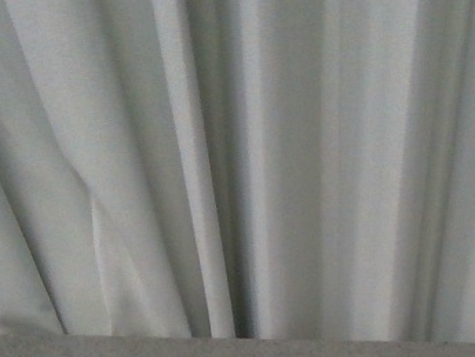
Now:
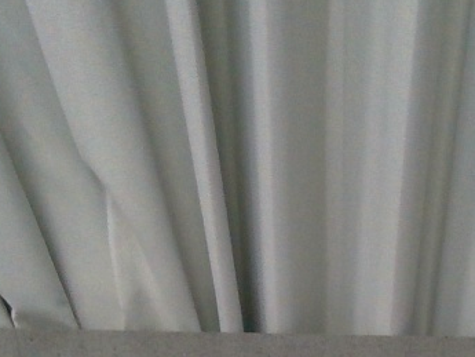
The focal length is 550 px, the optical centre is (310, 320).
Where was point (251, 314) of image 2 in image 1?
[243, 320]
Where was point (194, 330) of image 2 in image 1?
[184, 335]
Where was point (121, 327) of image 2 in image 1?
[108, 332]
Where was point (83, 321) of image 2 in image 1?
[68, 327]
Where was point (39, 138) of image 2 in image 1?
[19, 136]
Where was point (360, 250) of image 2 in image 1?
[356, 253]
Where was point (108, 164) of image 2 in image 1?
[91, 164]
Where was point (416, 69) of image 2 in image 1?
[416, 65]
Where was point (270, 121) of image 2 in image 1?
[263, 119]
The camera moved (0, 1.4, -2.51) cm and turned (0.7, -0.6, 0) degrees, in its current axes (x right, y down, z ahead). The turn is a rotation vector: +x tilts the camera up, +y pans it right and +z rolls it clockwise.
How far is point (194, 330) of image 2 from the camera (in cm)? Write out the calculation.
In image 1: (184, 335)
Lens distortion: small
Corrected for the turn = (184, 335) rotated by (-0.7, 0.6, 0) degrees = (190, 342)
Parallax in y = 342 - 330 = 12 px
Pixels from centre = 342 - 320 = 22 px
Depth = (focal length * move down - pixels from centre * move ahead) / parallax = (550 * 1.4 - 22 * (-2.51)) / 12 = (770 - (-55.22)) / 12 = 825.22 / 12 = 68.8 cm
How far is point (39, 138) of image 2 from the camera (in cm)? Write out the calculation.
In image 1: (19, 136)
Lens distortion: small
Corrected for the turn = (19, 136) rotated by (-0.7, 0.6, 0) degrees = (27, 144)
Parallax in x = 27 - 39 = -12 px
Pixels from centre = 27 - 310 = -283 px
Depth = (focal length * move right - pixels from centre * move ahead) / parallax = (550 * 0 - (-283) * (-2.51)) / (-12) = (0 - 710.33) / (-12) = -710.33 / (-12) = 59.2 cm
